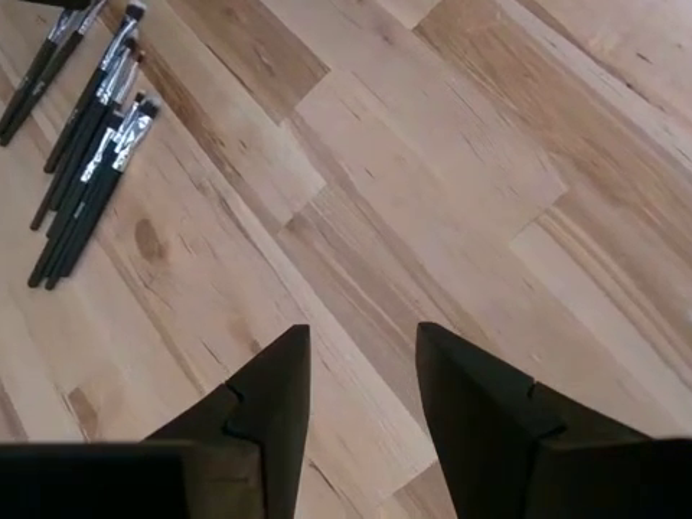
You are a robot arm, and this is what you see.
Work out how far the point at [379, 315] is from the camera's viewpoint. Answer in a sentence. Relative to the camera, the point at [379, 315] sits at a depth of 24 centimetres.
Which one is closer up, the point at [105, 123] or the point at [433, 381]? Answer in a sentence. In the depth comparison of the point at [105, 123] and the point at [433, 381], the closer one is the point at [433, 381].
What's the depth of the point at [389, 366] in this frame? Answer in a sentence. Seen from the camera, the point at [389, 366] lies at a depth of 24 centimetres.
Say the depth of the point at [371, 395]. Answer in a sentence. The camera sees the point at [371, 395] at a depth of 24 centimetres.
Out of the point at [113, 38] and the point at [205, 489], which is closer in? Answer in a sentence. Of the two, the point at [113, 38] and the point at [205, 489], the one nearest the camera is the point at [205, 489].
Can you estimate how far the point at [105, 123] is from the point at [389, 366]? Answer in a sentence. The vector from the point at [389, 366] to the point at [105, 123] has a length of 25 centimetres.
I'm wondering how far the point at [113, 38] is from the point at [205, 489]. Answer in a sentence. In the real scene, the point at [205, 489] and the point at [113, 38] are separated by 37 centimetres, point to point.
